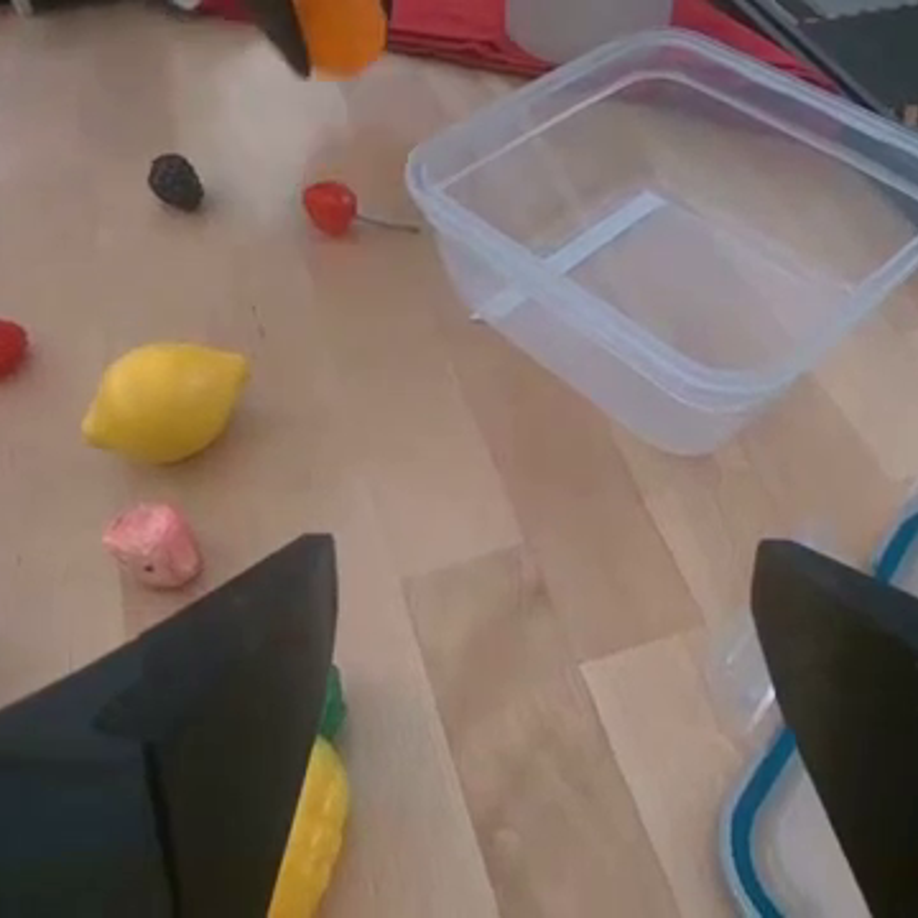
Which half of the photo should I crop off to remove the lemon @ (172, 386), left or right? left
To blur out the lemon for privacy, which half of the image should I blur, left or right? left
